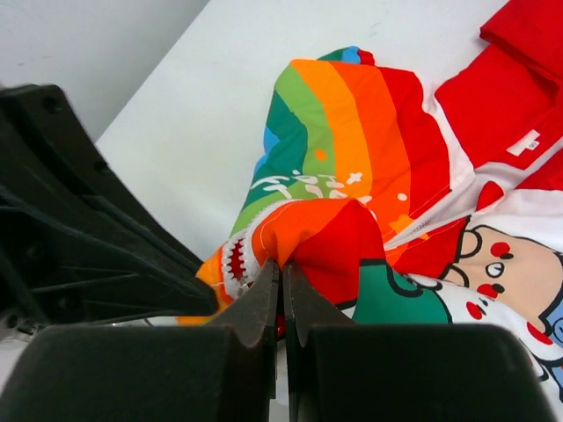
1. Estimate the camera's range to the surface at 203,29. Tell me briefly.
Estimated at 23.6 inches.
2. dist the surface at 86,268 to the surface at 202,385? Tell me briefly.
approx 5.9 inches
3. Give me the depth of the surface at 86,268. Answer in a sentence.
It's roughly 6.1 inches from the lens.
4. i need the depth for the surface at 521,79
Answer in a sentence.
I'd estimate 13.1 inches.
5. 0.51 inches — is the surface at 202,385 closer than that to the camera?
no
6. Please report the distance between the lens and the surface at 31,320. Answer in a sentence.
It's 6.3 inches away.
